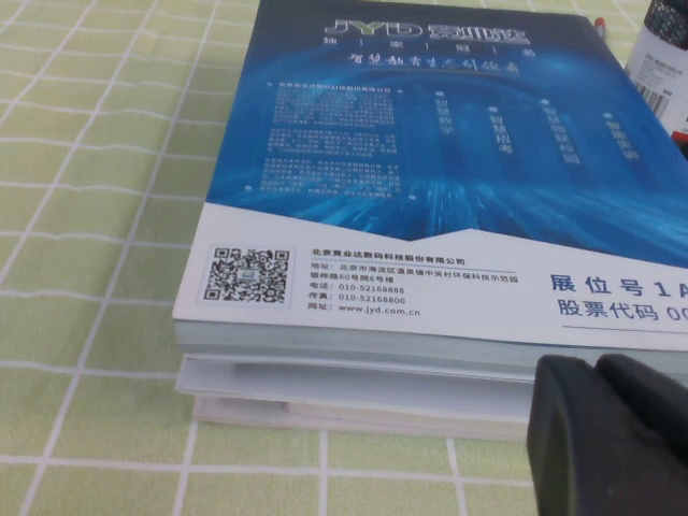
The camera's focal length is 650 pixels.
Query: Tell me the distance from the camera to the spot at (601, 307). Give it in cm.
Result: 22.7cm
Query: Which sits further from the lens, the spot at (225, 30) or the spot at (378, 152)?
Result: the spot at (225, 30)
Query: Judging by depth only, is the spot at (80, 249) nearer to the viewer than the spot at (382, 467)?
Result: no
Query: How far away from the viewer does the spot at (376, 368) sit? Give it in cm.
Result: 22.2cm
Query: How far away does the spot at (117, 191) sit from the point where this was shot? Give it in cm.
Result: 34.5cm
Query: Roughly how far is the spot at (378, 152) from the spot at (601, 307) in the actual scene? Give it in cm.
Result: 11.5cm
